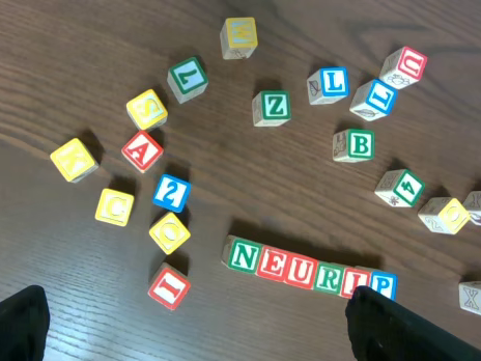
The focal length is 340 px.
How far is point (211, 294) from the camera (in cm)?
35.2
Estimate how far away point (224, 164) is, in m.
0.360
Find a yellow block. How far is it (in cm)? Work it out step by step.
Position in the image: (115, 202)
Endpoints: (98, 203), (129, 211)
Apparent size = √((129 - 98)² + (211 - 203)²) = 32 px
Real size ≈ 3.0 cm
Depth = focal length × real size / apparent size = 340 × 3.0 / 32 = 31.9 cm
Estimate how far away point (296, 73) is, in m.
0.376
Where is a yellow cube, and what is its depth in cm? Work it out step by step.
Position in the image: (168, 232)
Endpoints: (159, 221), (180, 246)
Apparent size = √((180 - 159)² + (246 - 221)²) = 33 px
Real size ≈ 3.0 cm
Depth = focal length × real size / apparent size = 340 × 3.0 / 33 = 30.9 cm
